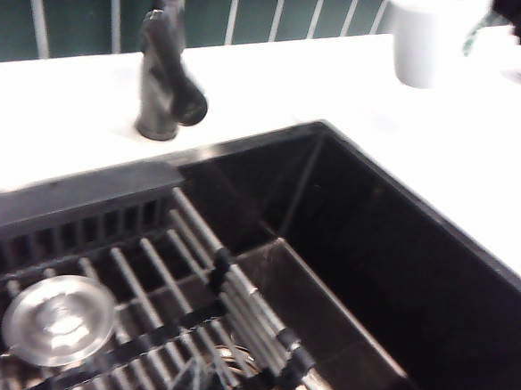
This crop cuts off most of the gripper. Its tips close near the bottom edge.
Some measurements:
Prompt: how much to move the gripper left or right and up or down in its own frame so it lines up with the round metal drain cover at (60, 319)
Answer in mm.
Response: Left 142 millimetres and down 157 millimetres

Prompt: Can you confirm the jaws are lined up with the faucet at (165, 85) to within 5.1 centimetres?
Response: No

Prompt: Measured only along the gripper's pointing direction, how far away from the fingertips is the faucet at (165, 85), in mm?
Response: 318 millimetres

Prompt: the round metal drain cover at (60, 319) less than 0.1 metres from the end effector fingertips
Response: No

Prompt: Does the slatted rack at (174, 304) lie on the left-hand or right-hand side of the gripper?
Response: Left

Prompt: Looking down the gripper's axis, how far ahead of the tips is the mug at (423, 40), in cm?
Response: 35.5 centimetres

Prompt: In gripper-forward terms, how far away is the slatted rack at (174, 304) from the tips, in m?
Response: 0.245 metres

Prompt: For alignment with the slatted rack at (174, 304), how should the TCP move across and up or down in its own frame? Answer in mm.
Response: Left 62 millimetres and down 195 millimetres

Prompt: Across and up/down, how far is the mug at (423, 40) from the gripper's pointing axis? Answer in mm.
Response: Right 177 millimetres and up 37 millimetres

